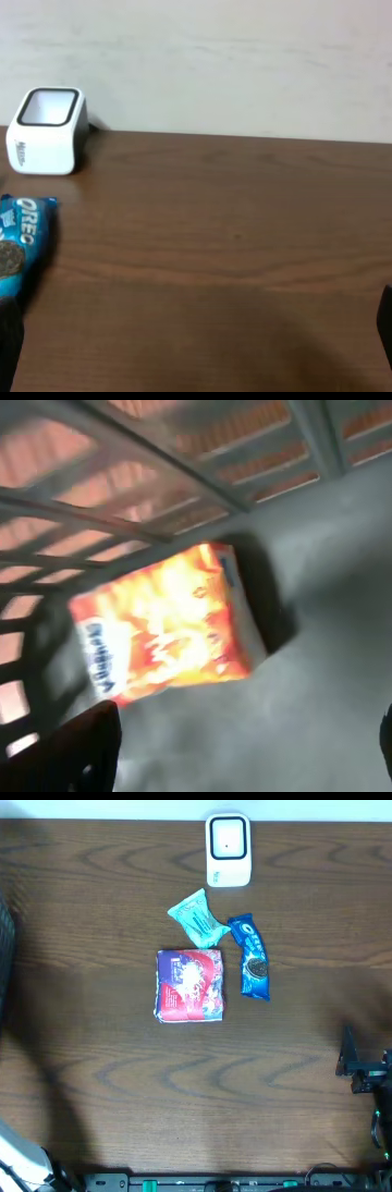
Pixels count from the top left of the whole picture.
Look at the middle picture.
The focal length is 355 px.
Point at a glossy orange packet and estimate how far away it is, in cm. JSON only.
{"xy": [165, 635], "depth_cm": 14.0}
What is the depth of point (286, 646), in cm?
15.3
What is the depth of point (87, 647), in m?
0.153
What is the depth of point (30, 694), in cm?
18.4
